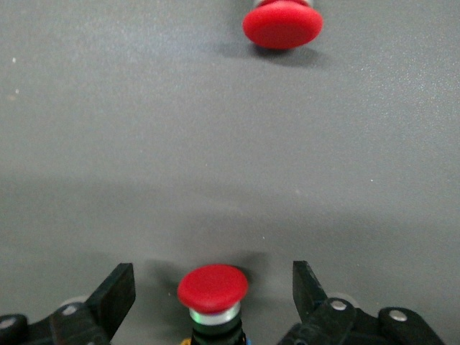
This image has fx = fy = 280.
What is the current distance between the fingertips and the red button at [211, 289], in centimeters?
1.6 cm
